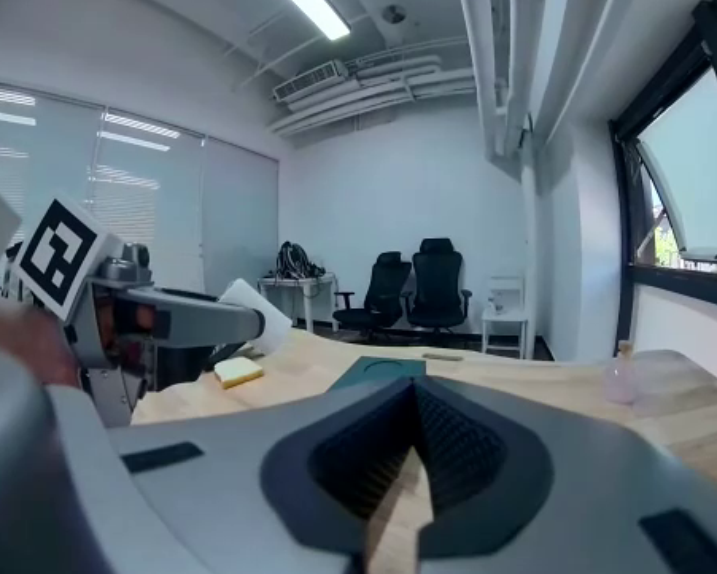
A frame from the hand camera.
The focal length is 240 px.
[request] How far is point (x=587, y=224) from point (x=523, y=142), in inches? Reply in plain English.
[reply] As the crow flies, point (x=587, y=224) to point (x=523, y=142) is 41.3 inches.
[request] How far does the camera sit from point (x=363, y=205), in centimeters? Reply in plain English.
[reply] From where the picture was taken, point (x=363, y=205) is about 283.0 centimeters away.
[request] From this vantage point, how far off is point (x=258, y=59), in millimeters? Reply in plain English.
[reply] Point (x=258, y=59) has a depth from the camera of 2182 millimeters.
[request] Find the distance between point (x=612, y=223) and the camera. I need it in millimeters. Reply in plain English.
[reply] Measured from the camera, point (x=612, y=223) is 843 millimeters away.
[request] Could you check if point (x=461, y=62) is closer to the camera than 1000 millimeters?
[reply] no
